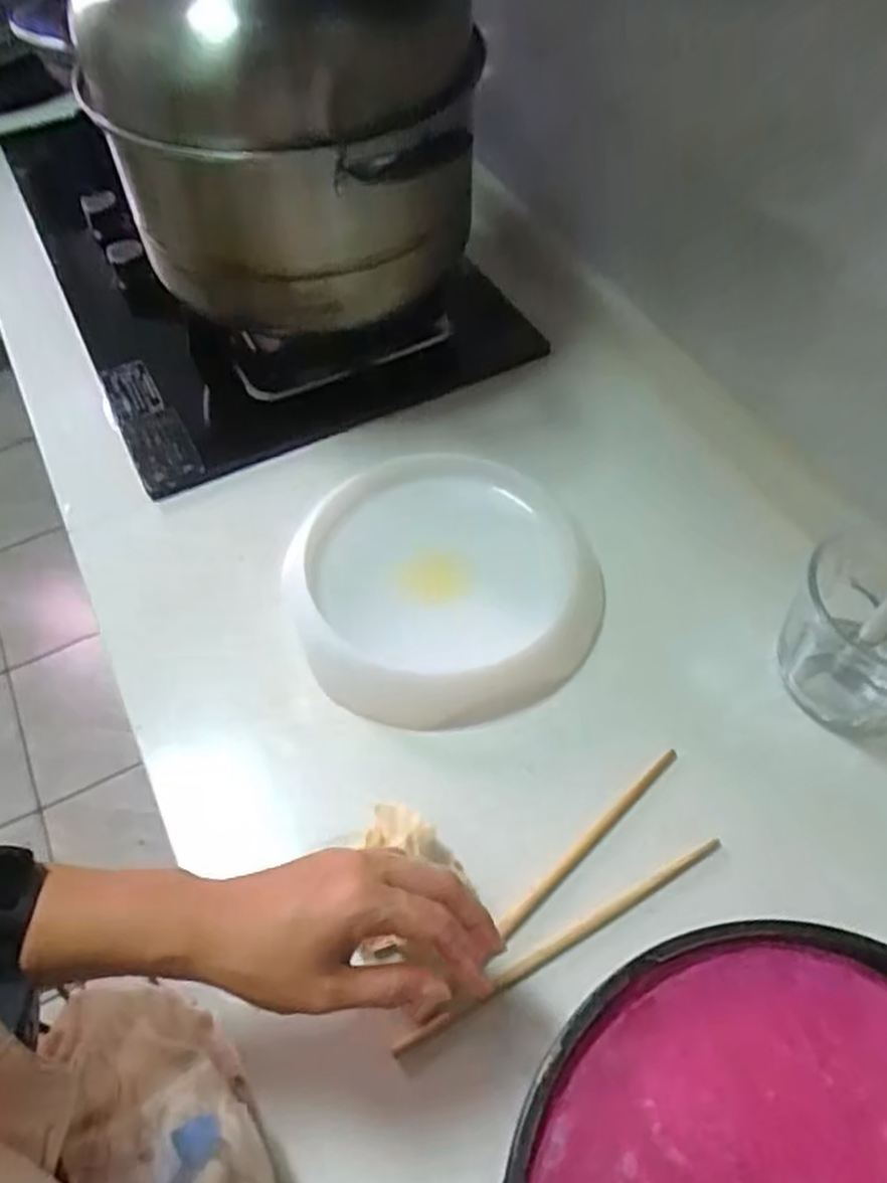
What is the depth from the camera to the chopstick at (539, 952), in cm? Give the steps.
Edges: (392, 1053), (720, 840)
Actual size parallel to the image plane ≈ 23.7 cm
Apparent size = √((720 − 392)² + (1053 − 840)²) = 391 px
Focal length ≈ 800 px
Depth = focal length × actual size / apparent size = 800 × 23.7 / 391 = 48.5 cm
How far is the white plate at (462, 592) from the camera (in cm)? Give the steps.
Edges: (280, 588), (605, 588)
Actual size parallel to the image plane ≈ 25.0 cm
Apparent size = 605 − 280 = 325 px
Depth = focal length × actual size / apparent size = 800 × 25.0 / 325 = 61.5 cm
